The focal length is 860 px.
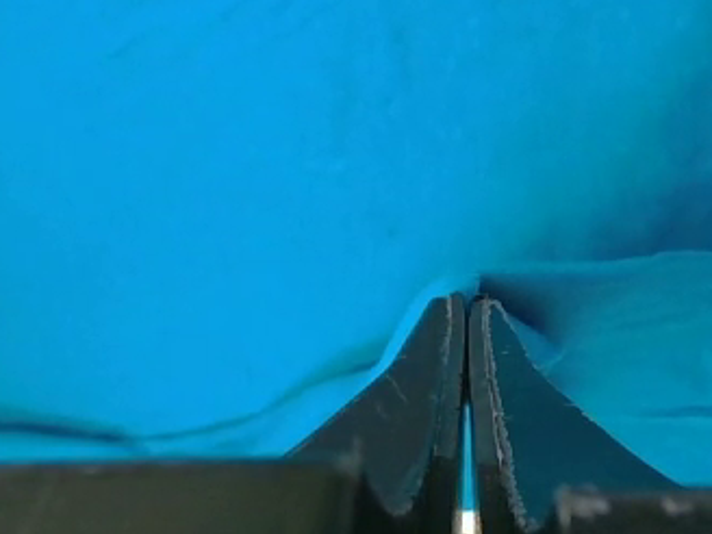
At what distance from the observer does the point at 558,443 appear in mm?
84

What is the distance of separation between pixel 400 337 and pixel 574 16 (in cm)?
14.4

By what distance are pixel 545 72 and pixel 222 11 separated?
142 millimetres

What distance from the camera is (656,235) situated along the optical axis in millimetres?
280

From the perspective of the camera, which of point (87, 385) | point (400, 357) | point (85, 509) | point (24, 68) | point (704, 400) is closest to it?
point (85, 509)

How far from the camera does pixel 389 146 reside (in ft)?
1.078

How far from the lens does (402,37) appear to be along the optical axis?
0.312 metres

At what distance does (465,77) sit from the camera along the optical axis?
0.303m

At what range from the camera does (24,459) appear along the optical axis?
0.499 metres

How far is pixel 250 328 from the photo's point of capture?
0.395 meters

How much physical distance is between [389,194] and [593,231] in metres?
0.083

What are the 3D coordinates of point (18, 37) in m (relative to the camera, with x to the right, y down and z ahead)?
(-0.159, -0.109, 0.423)

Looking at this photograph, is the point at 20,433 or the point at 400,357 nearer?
the point at 400,357

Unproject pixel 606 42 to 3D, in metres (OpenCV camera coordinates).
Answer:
(0.083, -0.074, 0.271)

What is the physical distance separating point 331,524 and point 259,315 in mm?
356

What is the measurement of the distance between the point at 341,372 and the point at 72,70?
18.7 cm

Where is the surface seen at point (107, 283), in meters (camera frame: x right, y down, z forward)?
(-0.119, 0.007, 0.438)

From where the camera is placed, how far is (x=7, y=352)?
49.9 cm

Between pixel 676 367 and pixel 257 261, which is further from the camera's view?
pixel 257 261

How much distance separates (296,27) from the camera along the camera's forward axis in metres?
0.336

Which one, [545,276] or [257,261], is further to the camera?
[257,261]

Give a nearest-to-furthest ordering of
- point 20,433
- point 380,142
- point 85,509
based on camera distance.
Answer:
point 85,509 < point 380,142 < point 20,433

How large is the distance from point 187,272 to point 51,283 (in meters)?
0.096
